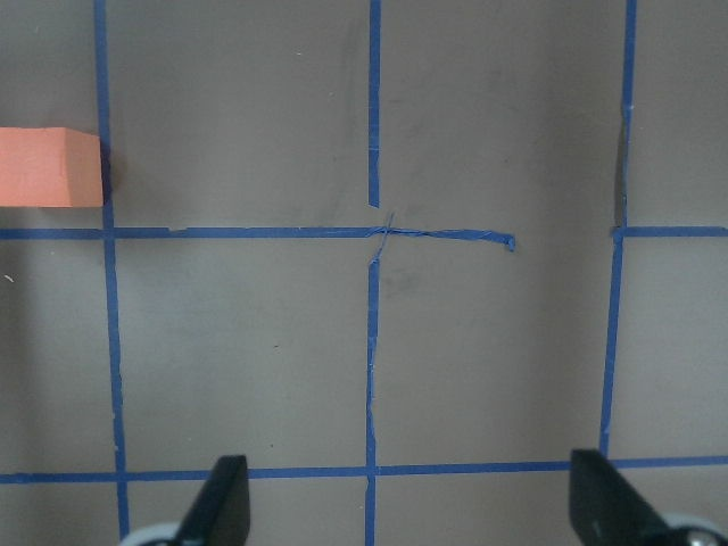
1. Say whether the point at column 568, row 163 is located less than 0.4 m from the camera that shot this. True or false?
false
2. How far is the point at column 572, row 112 from me, looking through this camera? Answer in metres. Tell me briefly.
About 0.49 m from the camera.
3. camera to the point at column 178, row 519 distance pls
Answer in metres. Answer in a sentence.
That's 0.52 m.
4. How far apart are the point at column 568, row 163 and the point at column 172, row 243 in real space, point to point? Answer in metres. Tell me briefly.
About 0.38 m apart.
5. From where this photo was taken, how far away is the point at column 602, row 373? Answer in metres. Tell me briefly.
0.53 m from the camera.
6. how about the point at column 172, row 243, is it farther than 0.85 m from the camera
True or false?
false
